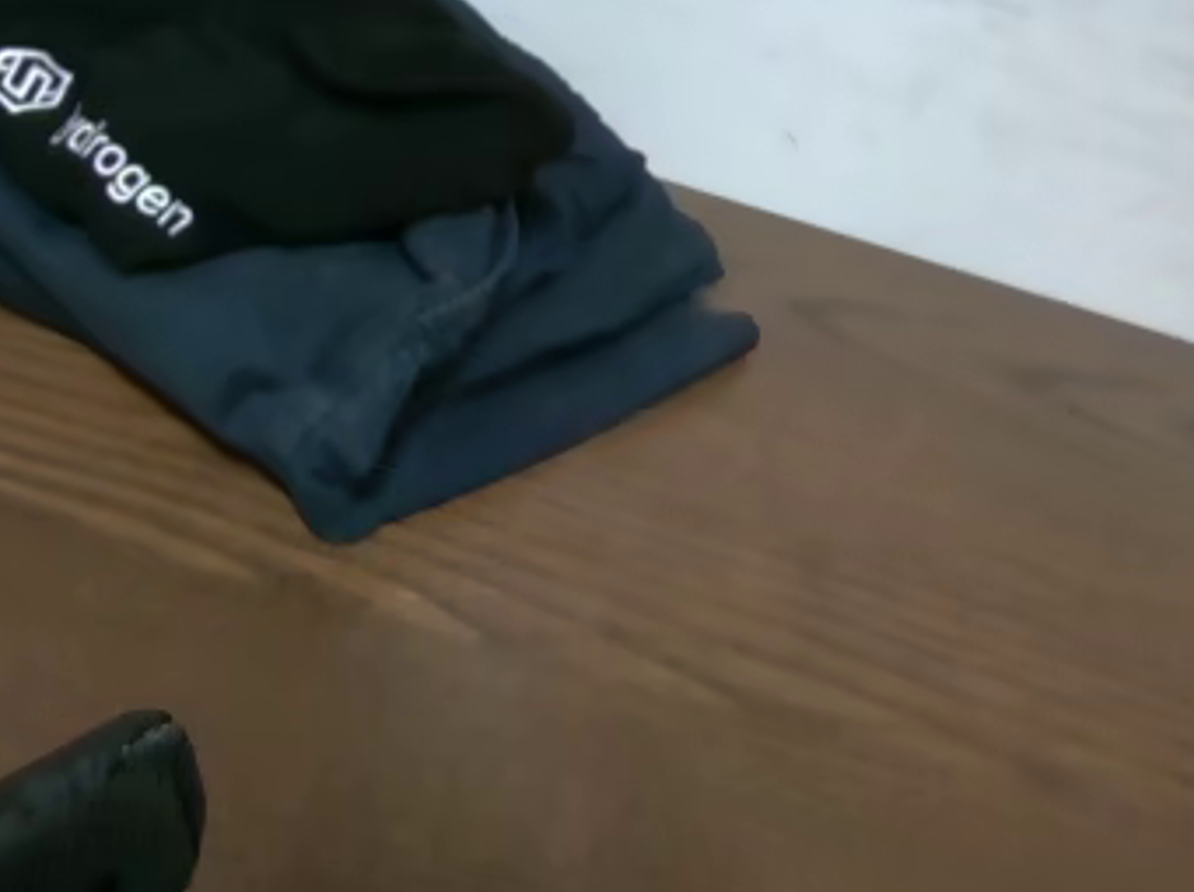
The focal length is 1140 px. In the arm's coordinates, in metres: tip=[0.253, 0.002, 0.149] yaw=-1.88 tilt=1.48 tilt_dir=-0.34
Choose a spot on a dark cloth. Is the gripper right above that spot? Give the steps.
Dark cloth: at (400, 365)
Where the gripper would land: below the image
Gap right in the image: about -0.063 m
Gap up in the image: about 0.211 m
Image right, in the arm's axes = (cos(yaw), sin(yaw)) = (cos(-1.88), sin(-1.88)) = (-0.304, -0.953)
Image up, in the arm's axes = (-sin(yaw), cos(yaw)) = (0.953, -0.304)
Move = gap right * image right + gap up * image up = -0.063 * (-0.304, -0.953) + 0.211 * (0.953, -0.304) = (0.220, -0.004) m
Target = tip + move = (0.253, 0.002) + (0.220, -0.004) = (0.473, -0.002) m
Length of the move = sqrt(0.220^2 + (-0.004)^2) = 0.220 m
Lined up (within 0.02 m)? 0.220 >= 0.02, so no
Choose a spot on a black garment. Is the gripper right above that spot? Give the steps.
Black garment: at (222, 89)
Where the gripper would land: below the image
Gap right in the image: about -0.144 m
Gap up in the image: about 0.287 m
Image right, in the arm's axes = (cos(yaw), sin(yaw)) = (cos(-1.88), sin(-1.88)) = (-0.304, -0.953)
Image up, in the arm's axes = (-sin(yaw), cos(yaw)) = (0.953, -0.304)
Move = gap right * image right + gap up * image up = -0.144 * (-0.304, -0.953) + 0.287 * (0.953, -0.304) = (0.317, 0.050) m
Target = tip + move = (0.253, 0.002) + (0.317, 0.050) = (0.570, 0.052) m
Length of the move = sqrt(0.317^2 + 0.050^2) = 0.321 m
Lined up (within 0.02 m)? 0.321 >= 0.02, so no
